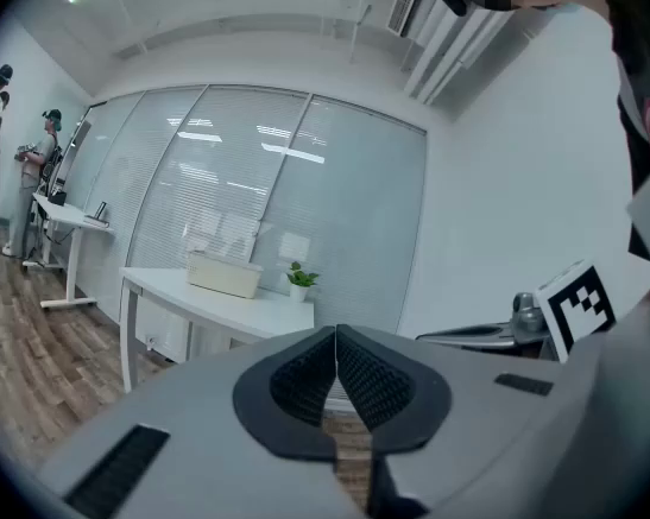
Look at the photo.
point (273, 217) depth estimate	116.1 cm
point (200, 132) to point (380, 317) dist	205.7 cm
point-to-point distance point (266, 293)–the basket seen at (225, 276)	32.2 cm
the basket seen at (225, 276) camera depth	76.9 cm
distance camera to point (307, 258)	116.9 cm
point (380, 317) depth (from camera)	118.9 cm
